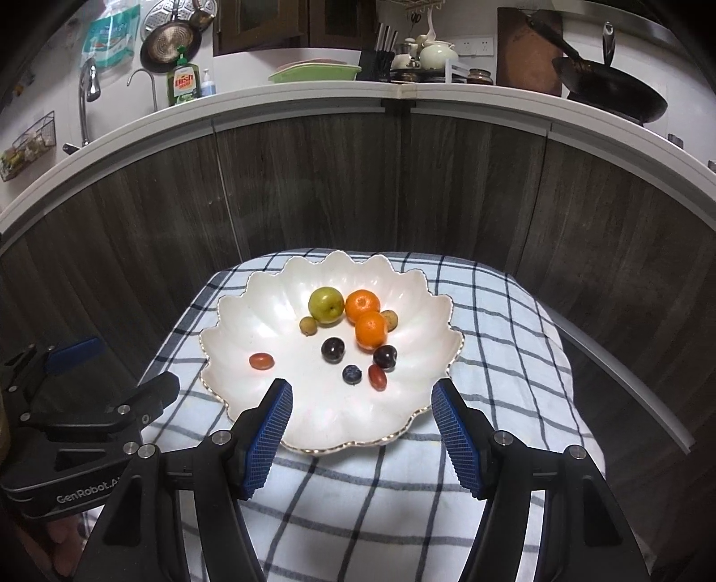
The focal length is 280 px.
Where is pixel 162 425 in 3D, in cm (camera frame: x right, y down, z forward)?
(-23.8, 14.0, 24.4)

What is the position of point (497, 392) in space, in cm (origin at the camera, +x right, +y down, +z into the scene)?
(15.8, 9.7, 28.1)

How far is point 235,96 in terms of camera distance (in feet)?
1.133

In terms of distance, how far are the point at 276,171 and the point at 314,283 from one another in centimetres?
29.1

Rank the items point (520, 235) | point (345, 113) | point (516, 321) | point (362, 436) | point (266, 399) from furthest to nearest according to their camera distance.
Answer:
point (345, 113)
point (520, 235)
point (516, 321)
point (362, 436)
point (266, 399)

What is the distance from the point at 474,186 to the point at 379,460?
527 mm

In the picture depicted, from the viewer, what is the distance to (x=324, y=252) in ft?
1.722

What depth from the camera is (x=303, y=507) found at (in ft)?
0.646

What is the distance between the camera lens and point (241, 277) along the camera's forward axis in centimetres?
46.7

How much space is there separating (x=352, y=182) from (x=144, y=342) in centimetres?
63.7

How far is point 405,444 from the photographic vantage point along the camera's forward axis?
0.247m

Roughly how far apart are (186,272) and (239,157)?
26.2 cm

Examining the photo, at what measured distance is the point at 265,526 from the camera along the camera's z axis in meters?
0.178

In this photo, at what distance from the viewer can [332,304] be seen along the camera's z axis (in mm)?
347

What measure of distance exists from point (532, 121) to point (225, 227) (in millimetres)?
621

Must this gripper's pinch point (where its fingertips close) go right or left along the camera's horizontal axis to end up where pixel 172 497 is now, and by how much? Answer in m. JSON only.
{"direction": "left", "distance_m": 0.060}

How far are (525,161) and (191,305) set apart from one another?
0.632 meters

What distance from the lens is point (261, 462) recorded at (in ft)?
0.254

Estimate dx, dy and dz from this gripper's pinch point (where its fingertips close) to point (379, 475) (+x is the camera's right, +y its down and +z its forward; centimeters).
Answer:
(1.6, 11.8, 9.4)

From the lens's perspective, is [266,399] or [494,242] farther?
[494,242]

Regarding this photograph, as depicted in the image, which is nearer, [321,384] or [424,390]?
[424,390]

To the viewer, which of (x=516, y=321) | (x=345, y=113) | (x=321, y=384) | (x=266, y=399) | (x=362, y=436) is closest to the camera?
(x=266, y=399)

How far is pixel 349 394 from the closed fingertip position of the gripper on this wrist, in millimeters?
168

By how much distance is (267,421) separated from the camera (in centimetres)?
8.8

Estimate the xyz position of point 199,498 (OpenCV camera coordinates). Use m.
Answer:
(-0.042, 0.049, 0.049)

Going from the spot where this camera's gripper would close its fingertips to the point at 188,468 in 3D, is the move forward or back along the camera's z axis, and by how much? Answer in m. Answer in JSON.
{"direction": "back", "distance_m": 0.068}
